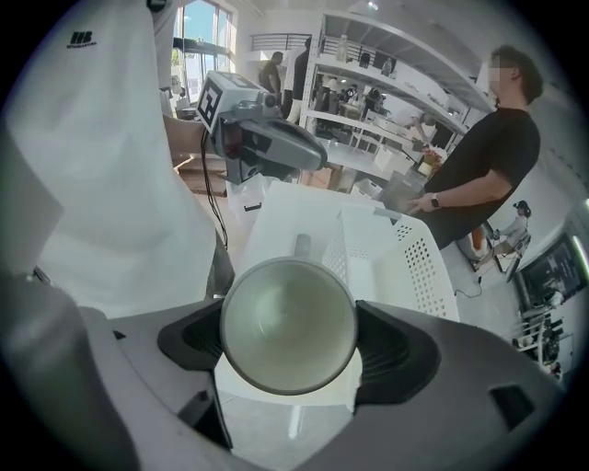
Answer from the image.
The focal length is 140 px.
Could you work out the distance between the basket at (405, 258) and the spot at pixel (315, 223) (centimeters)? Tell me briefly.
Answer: Best guess: 34.0cm.
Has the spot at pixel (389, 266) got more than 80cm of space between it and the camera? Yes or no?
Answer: No
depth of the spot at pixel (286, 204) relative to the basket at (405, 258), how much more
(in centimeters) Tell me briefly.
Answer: Estimated 25.2cm.
